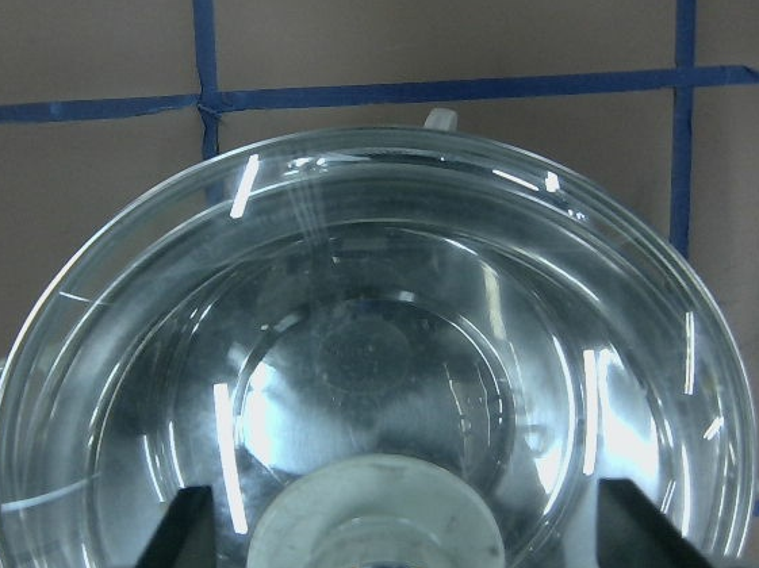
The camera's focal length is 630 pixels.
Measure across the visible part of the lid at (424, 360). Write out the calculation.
True size ≈ 22.8 cm
Edge pixels: (10, 360), (739, 360)
Apparent size = 739 − 10 = 729 px
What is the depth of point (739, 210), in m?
0.33
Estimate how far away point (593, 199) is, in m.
0.20
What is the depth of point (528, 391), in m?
0.28
